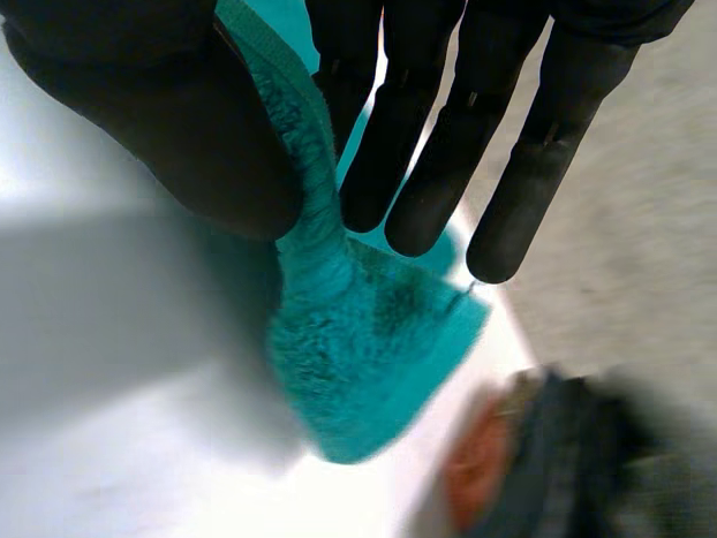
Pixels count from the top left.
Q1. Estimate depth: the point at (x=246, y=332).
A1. 8.9 in

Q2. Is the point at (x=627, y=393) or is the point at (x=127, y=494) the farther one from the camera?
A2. The point at (x=627, y=393)

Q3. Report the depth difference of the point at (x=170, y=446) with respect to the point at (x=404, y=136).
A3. 1.6 in

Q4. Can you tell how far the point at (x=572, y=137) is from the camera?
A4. 4.5 in

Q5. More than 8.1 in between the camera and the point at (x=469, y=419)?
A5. Yes

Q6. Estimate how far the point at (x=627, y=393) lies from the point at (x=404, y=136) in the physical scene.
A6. 11.0 in

